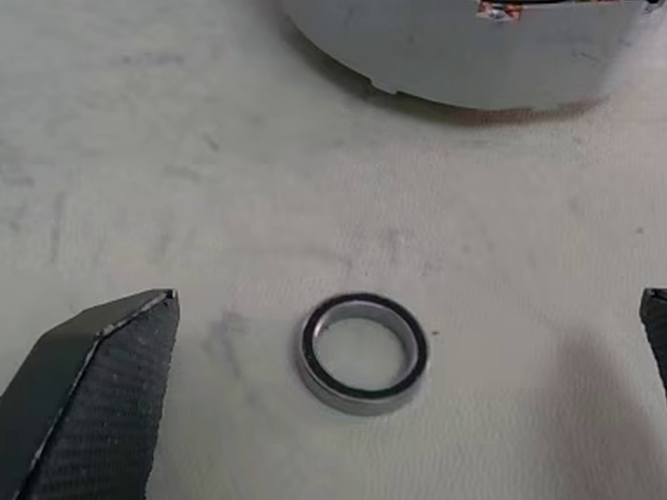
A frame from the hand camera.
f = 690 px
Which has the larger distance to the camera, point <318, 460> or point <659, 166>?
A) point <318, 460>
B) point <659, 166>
B
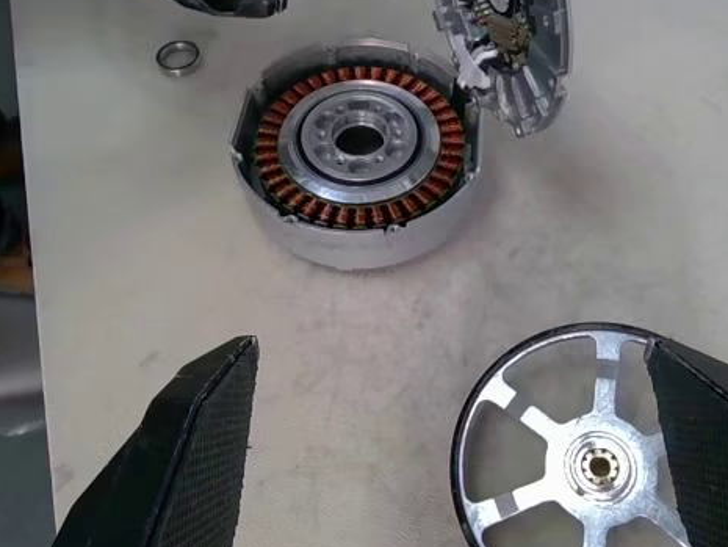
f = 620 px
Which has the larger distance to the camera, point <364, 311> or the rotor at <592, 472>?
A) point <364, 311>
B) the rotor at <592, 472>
A
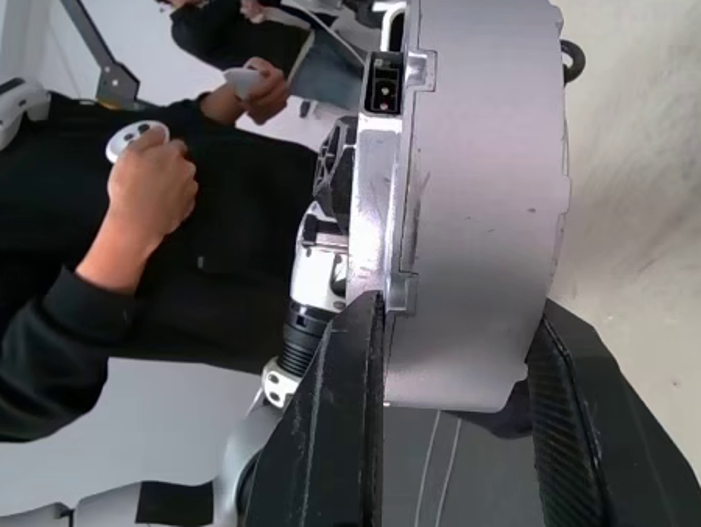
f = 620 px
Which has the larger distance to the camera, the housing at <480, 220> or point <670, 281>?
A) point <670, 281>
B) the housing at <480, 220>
A
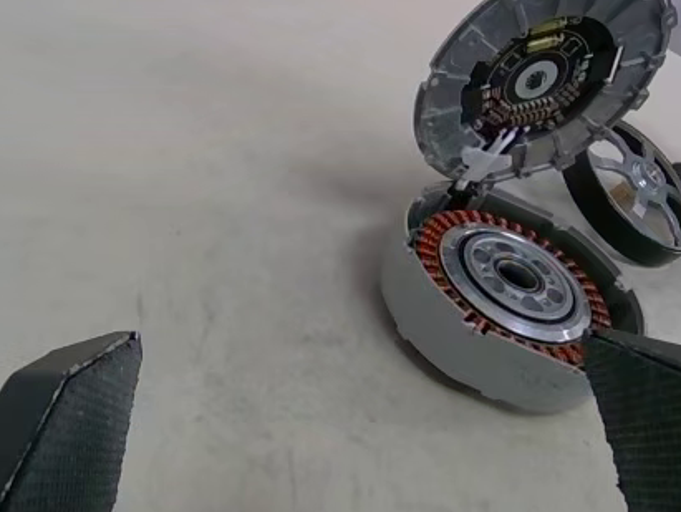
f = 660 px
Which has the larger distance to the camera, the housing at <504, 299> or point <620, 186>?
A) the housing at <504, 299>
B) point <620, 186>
B
